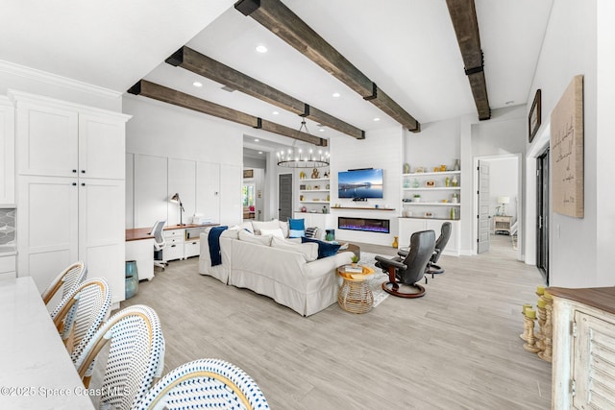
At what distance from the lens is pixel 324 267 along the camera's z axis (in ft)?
10.5

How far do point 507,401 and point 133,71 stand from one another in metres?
4.41

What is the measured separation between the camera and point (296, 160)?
17.7 feet

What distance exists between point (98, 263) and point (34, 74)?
2.15 meters

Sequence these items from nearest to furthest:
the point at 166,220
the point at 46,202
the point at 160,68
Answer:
the point at 46,202 < the point at 160,68 < the point at 166,220

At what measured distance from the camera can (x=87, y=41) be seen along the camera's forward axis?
7.70ft

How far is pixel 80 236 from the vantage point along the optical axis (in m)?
2.93

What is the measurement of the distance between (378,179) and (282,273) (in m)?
5.02

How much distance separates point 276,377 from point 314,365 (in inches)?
13.1

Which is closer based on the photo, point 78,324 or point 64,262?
point 78,324

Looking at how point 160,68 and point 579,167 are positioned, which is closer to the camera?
point 579,167

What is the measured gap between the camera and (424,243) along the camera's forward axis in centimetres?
333

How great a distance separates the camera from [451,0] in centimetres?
235

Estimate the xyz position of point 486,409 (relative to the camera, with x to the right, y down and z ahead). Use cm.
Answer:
(118, 135, 175)

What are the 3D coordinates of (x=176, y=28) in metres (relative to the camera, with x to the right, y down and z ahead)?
(-1.09, -1.47, 2.22)

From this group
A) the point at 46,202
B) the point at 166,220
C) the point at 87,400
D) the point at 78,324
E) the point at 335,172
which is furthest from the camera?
the point at 335,172

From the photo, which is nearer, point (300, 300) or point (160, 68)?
point (300, 300)

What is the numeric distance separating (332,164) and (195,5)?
6.74 m

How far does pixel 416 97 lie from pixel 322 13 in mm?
3143

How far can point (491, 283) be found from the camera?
427cm

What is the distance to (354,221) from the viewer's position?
26.7 ft

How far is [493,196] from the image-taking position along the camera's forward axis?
10047mm

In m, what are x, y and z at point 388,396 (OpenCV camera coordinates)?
(0.57, 1.33, 1.86)
